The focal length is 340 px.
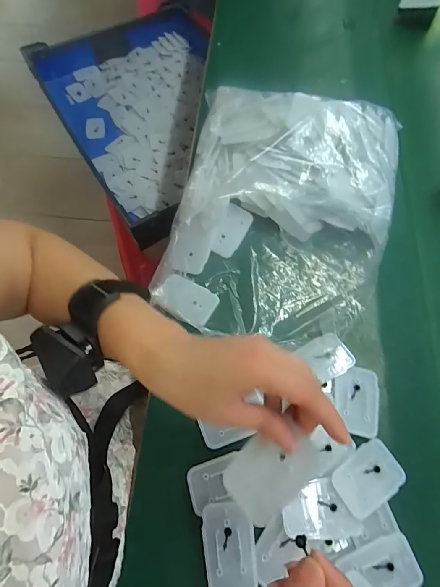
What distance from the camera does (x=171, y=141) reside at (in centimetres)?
80.2

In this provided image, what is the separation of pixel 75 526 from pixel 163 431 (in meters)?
0.236

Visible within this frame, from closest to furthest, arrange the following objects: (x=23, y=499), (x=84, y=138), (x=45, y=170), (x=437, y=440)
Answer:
(x=23, y=499)
(x=437, y=440)
(x=84, y=138)
(x=45, y=170)

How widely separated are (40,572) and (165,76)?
101.2 centimetres

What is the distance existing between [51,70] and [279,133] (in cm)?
78.4

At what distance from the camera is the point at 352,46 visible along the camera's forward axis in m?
0.642

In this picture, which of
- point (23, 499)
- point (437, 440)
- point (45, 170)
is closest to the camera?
point (23, 499)

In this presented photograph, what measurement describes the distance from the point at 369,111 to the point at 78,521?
1.669 ft

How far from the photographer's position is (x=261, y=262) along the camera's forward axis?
0.411m

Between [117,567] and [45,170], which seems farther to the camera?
[45,170]

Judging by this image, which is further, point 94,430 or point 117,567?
point 94,430

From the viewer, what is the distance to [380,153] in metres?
0.428

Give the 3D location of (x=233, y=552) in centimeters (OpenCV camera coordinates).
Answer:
(1.2, 22.8, 29.7)

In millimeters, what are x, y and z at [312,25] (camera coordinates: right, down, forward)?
(163, -472, 593)

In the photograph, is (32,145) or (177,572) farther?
(32,145)

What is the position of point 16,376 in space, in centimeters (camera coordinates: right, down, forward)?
(-11.4, 4.6, 18.9)

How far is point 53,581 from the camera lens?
0.540 feet

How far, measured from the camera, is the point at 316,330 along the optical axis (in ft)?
1.247

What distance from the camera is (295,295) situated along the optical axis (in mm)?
399

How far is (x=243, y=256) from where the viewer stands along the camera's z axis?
419 mm

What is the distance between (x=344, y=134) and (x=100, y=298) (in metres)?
0.344

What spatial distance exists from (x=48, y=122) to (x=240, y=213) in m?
1.401

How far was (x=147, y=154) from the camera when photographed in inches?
30.87
